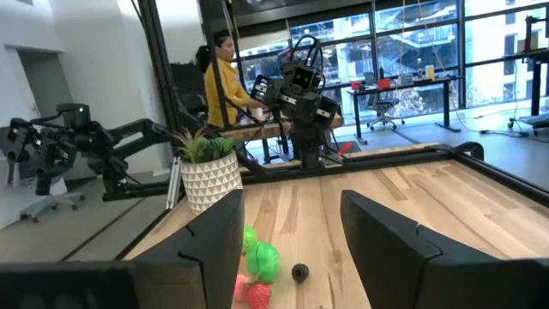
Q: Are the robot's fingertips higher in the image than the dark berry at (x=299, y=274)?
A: yes
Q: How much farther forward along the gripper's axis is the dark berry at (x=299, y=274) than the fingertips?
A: 0.198 m
